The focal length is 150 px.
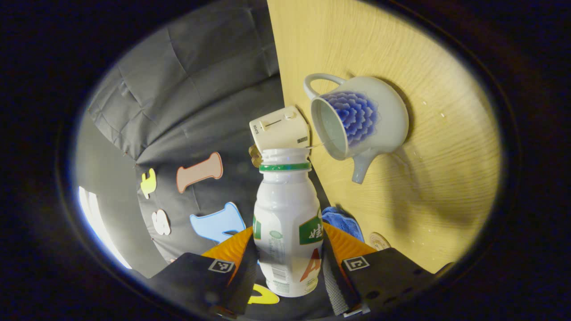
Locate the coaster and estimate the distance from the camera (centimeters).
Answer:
(379, 240), 21.9 centimeters

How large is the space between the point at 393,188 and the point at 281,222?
16.4cm

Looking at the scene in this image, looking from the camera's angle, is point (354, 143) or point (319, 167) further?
point (319, 167)

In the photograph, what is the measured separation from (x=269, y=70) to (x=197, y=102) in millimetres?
437

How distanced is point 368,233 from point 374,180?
183 millimetres

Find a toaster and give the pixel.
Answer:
[279,129]

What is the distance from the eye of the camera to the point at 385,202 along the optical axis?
0.607ft

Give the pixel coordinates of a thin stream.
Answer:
(317, 145)

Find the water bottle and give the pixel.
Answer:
(285,214)

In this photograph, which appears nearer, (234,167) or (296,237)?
(296,237)

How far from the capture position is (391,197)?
0.550ft

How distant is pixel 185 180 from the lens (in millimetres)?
626

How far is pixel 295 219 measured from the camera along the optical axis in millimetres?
90

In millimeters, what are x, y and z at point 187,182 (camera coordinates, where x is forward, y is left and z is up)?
(623, 539, -114)

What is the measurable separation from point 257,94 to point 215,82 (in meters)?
0.25

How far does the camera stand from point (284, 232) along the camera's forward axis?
3.44 inches

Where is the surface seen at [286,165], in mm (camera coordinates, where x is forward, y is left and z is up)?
(98, 1, -2)

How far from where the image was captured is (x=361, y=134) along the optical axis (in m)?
0.09

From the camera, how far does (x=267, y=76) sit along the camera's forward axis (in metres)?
0.62

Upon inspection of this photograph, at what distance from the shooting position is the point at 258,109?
28.32 inches

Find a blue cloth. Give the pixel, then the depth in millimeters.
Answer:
(343, 220), 370 millimeters

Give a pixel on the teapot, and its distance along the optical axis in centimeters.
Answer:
[379,116], 8.3 centimeters

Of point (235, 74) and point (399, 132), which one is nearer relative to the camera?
point (399, 132)
